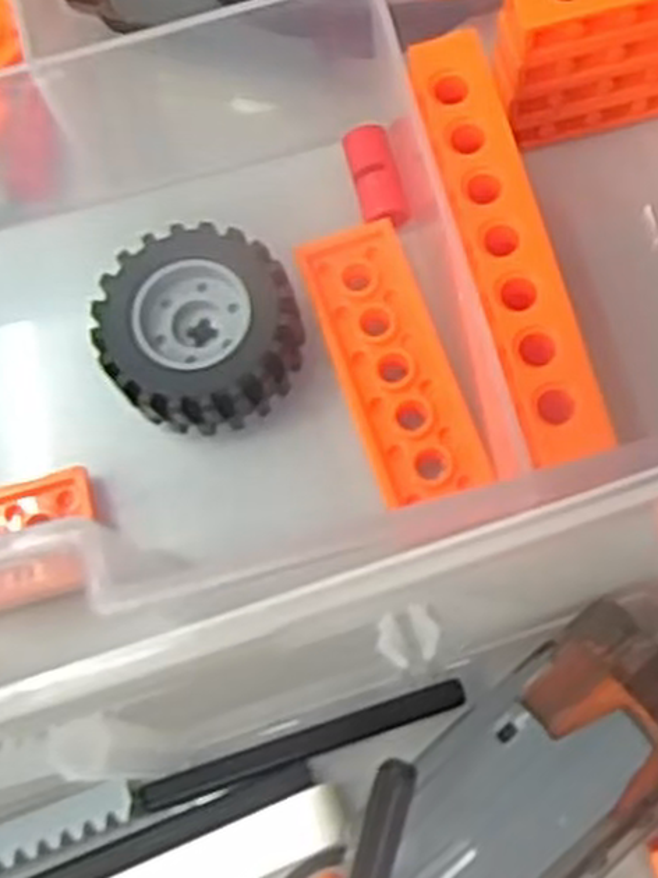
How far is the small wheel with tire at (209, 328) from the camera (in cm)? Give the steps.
Opposite edges: (89, 331), (305, 331)
Real size: about 3.3 cm
Size in the image = 305 - 89 = 216 px
Focal length: about 1080 px
Distance from the camera = focal length * real size / size in the image = 1080 * 3.3 / 216 = 16.5 cm
